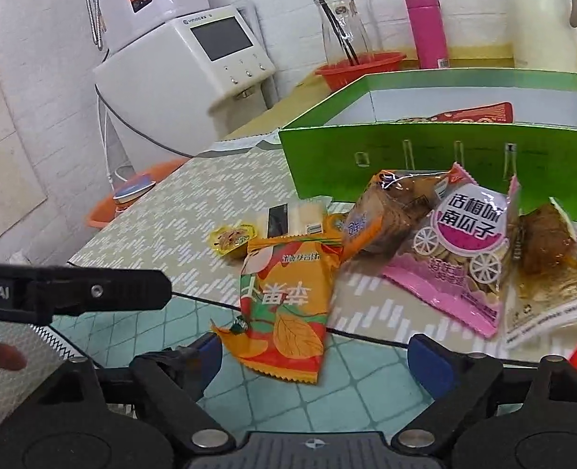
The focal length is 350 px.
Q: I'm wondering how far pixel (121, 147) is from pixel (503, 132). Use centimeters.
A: About 108.9 centimeters, straight-line.
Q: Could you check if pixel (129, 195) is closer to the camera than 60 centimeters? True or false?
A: False
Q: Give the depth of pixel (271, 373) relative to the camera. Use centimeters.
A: 16.9 centimeters, roughly.
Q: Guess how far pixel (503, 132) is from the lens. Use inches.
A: Depth: 7.3 inches.
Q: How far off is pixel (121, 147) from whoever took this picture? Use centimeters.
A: Maybe 101.5 centimeters.
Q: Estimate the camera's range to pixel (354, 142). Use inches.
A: It's roughly 10.1 inches from the lens.
